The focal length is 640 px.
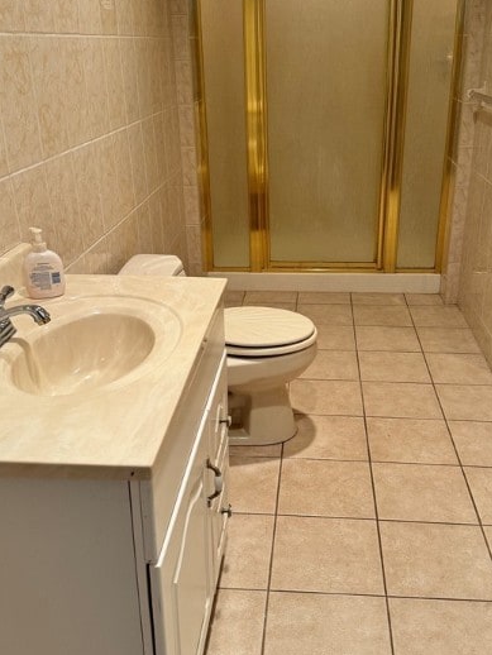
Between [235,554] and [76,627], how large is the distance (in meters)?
0.85

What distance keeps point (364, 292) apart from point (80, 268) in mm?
2022

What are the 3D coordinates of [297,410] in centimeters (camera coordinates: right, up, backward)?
(20, -31, -242)

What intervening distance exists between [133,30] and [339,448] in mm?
1668

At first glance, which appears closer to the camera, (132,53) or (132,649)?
(132,649)

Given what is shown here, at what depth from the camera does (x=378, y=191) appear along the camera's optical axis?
133 inches

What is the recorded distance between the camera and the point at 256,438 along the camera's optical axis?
2.21 metres

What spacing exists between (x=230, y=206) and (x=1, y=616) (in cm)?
275

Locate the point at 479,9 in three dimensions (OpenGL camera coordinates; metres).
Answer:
(1.07, 1.45, -2.85)

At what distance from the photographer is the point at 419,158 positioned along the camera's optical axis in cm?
325

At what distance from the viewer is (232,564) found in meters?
1.72

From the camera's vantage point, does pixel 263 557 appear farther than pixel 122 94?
No

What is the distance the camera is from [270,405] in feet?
7.15

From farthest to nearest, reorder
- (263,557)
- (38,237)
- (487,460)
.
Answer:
(487,460) → (263,557) → (38,237)

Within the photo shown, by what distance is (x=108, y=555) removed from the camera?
896mm

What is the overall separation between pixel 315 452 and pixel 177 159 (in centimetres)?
169

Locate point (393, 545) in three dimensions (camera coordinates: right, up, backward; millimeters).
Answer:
(408, -599, -1763)

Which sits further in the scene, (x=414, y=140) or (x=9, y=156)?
(x=414, y=140)

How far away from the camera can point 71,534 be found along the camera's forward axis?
887mm

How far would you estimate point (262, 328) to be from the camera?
82.8 inches

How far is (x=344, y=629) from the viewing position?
1.52 meters

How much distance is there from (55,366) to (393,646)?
988mm

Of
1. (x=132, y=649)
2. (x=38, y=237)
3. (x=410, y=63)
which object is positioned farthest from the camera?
(x=410, y=63)
